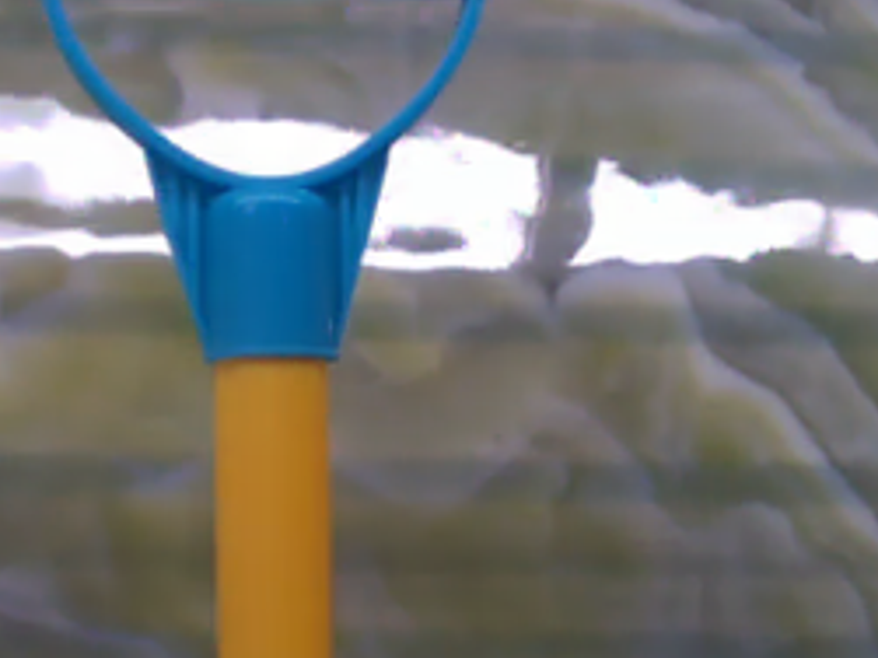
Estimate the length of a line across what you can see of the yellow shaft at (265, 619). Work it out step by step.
Physical size ≈ 1.1 cm
Edge pixels: (217, 620), (329, 618)
Size in pixels = sqrt((329 - 217)^2 + (620 - 618)^2) = 112 px
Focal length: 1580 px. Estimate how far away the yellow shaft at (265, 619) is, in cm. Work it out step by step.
Distance from the camera = focal length * physical size / size in pixels = 1580 * 1.1 / 112 = 15.5 cm
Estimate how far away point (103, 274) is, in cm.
37.1
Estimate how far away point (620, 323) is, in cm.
37.5
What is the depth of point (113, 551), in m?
0.344
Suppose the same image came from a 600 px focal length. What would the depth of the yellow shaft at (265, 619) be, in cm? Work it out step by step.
Distance from the camera = focal length * physical size / size in pixels = 600 * 1.1 / 112 = 5.9 cm
